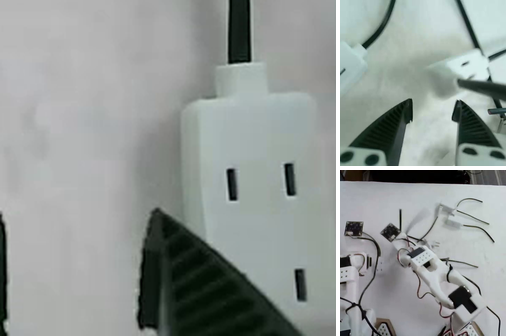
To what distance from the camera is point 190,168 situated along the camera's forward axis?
16.9cm

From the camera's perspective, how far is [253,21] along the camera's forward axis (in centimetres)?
18.0

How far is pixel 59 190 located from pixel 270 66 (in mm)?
57

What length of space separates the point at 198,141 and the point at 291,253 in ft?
0.097

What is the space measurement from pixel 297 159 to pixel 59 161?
5.4cm

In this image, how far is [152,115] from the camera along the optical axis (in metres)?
0.180

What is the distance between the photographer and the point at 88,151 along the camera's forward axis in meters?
0.179

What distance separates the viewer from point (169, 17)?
0.178 meters

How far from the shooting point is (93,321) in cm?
18.2

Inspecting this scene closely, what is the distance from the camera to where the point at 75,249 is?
180 millimetres

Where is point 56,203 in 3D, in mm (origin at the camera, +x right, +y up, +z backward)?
(-26, -9, -179)

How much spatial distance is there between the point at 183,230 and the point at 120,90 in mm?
58

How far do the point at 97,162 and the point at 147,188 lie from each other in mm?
13

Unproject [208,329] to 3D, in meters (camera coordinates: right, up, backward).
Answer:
(0.005, -0.022, -0.106)

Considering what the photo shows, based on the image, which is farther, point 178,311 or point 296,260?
point 296,260

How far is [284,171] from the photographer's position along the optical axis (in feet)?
0.536

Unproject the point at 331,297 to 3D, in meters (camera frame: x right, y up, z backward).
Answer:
(0.033, -0.026, -0.164)

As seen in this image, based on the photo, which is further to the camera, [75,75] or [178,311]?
[75,75]

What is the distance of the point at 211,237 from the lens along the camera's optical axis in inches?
6.41

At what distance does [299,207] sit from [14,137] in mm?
66
